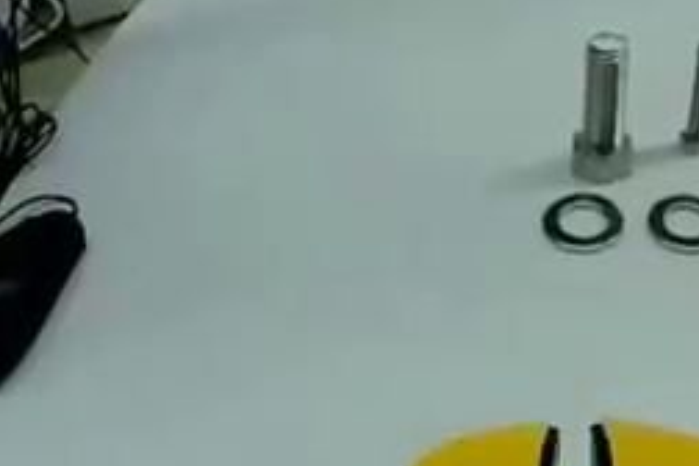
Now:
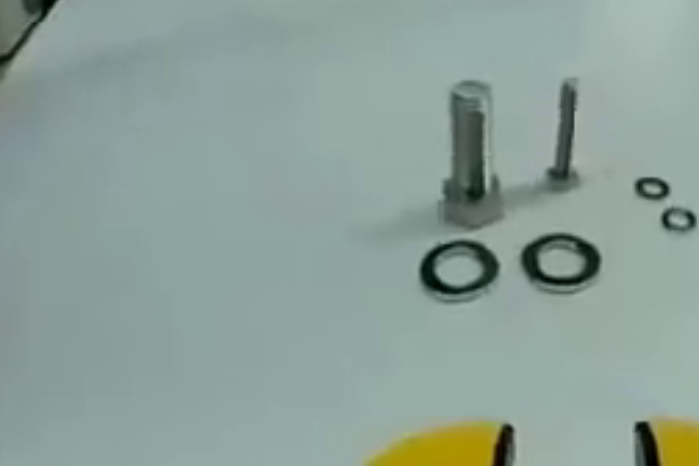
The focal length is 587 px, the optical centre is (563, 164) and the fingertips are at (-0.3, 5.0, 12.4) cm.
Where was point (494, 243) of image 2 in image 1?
[620, 199]
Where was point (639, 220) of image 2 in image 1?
out of view
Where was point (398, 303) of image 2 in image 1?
[518, 252]
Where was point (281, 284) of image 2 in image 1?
[398, 226]
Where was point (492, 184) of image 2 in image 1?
[622, 141]
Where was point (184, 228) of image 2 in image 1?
[300, 169]
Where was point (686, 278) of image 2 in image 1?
out of view
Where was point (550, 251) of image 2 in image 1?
[677, 211]
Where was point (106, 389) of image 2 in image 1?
[203, 318]
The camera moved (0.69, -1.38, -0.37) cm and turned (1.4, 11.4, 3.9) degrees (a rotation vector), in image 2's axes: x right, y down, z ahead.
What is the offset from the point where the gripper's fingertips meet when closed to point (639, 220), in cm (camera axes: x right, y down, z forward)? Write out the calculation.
Same point in image 1: out of view, so can't triangulate
Depth by eye ≈ 29.8 cm
Right of the camera = (x − centre x) × depth ÷ focal length = (639 − 563) × 29.8 ÷ 587 = 3.9 cm
Down from the camera = (y − centre y) × depth ÷ focal length = (220 − 164) × 29.8 ÷ 587 = 2.8 cm
Offset = (right, down, depth) − fingertips = (3.9, 2.8, 29.8) − (-0.3, 5.0, 12.4) = (4.2, -2.2, 17.4) cm
Between the fingers? no
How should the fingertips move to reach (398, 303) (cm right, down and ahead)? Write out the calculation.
Same point in image 1: (518, 252)
Lens distortion: too large to triangulate
Depth by eye ≈ 24.4 cm
Right of the camera ≈ -7.2 cm
Down from the camera ≈ 6.1 cm
Offset = (right, down, depth) − fingertips = (-7.2, 6.1, 24.4) − (-0.3, 5.0, 12.4) = (-6.9, 1.1, 12.0) cm
Between the fingers? no
